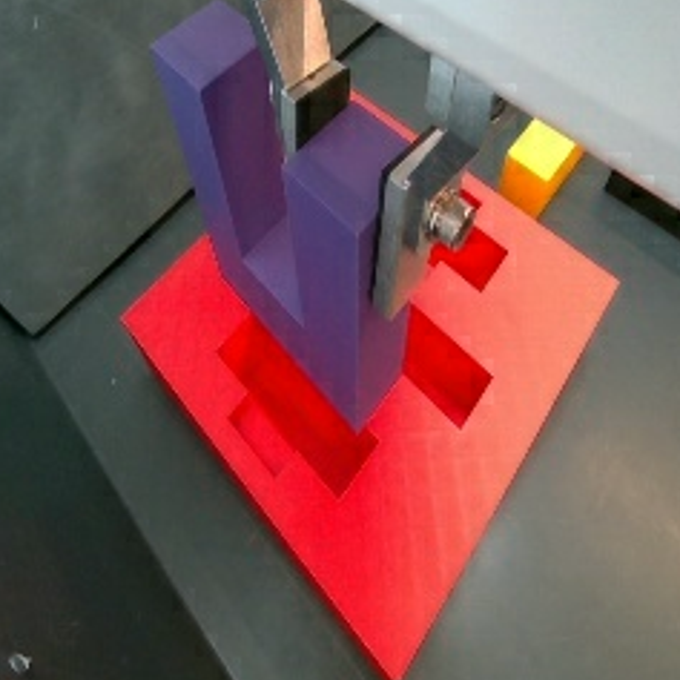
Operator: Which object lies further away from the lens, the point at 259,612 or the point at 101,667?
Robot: the point at 259,612
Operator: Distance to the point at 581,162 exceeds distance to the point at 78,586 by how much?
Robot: about 8.0in
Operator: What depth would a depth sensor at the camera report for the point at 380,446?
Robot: about 9.9in
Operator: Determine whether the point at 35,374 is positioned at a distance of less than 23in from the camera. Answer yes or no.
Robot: yes
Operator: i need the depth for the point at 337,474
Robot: about 11.2in
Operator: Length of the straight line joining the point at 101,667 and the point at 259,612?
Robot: about 3.8in
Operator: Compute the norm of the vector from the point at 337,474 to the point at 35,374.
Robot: about 9.0in
